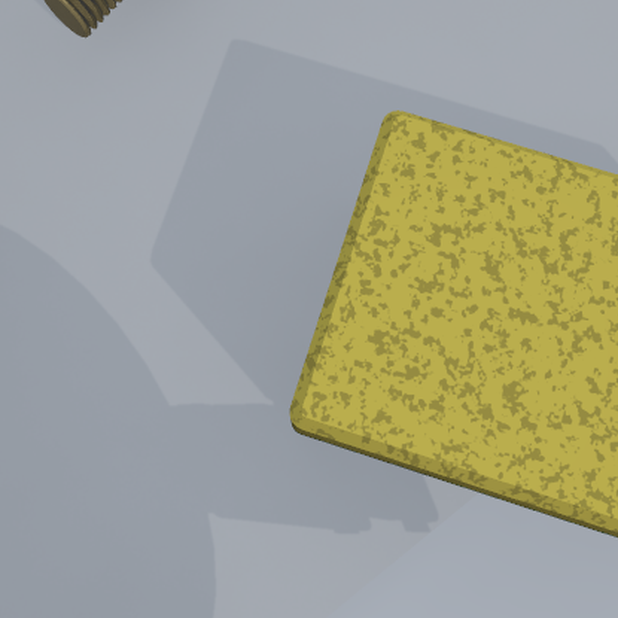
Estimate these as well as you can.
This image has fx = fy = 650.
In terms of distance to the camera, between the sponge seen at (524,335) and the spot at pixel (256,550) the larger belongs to the spot at pixel (256,550).
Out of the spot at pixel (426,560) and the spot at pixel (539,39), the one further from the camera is the spot at pixel (539,39).
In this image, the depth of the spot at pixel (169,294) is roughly 15.2 centimeters.
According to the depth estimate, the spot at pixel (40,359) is 14.8 centimeters from the camera.
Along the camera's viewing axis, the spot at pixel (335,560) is 14.0 centimeters out.
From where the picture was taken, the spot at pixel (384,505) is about 14.3 centimeters away.
